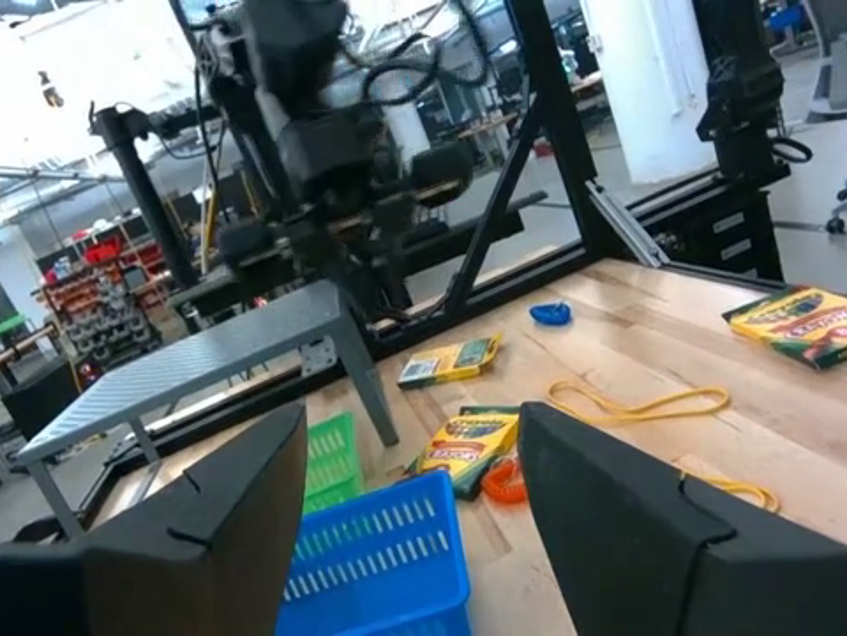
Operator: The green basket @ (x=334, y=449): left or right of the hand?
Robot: Left.
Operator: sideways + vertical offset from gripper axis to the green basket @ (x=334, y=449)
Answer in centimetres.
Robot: Left 3.8 centimetres, down 22.0 centimetres.
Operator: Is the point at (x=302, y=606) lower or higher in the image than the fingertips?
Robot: Lower.
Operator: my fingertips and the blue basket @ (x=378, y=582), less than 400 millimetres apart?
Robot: Yes.
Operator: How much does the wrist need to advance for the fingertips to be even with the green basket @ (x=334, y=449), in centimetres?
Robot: 33.8 centimetres.
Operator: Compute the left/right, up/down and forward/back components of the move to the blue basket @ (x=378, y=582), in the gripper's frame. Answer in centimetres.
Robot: Left 0.2 centimetres, down 22.5 centimetres, forward 19.0 centimetres.
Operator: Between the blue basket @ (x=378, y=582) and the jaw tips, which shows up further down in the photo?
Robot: The blue basket @ (x=378, y=582).
